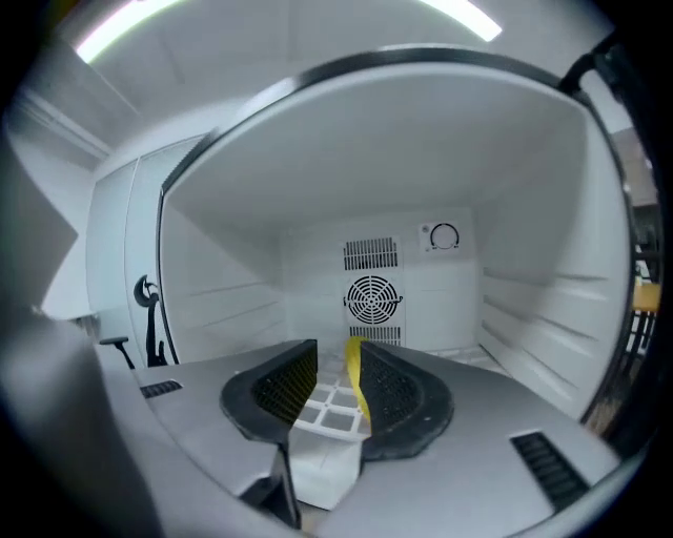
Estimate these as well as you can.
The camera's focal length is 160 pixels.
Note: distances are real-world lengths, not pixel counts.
straight-line distance pixel (473, 338) to pixel (230, 208): 38.0 cm
d(pixel (262, 296), pixel (425, 197)): 28.0 cm
pixel (230, 208) z distance from camera: 15.3 cm
depth at pixel (262, 296): 25.2 cm
real distance pixel (285, 234) to pixel (258, 126): 23.5 cm
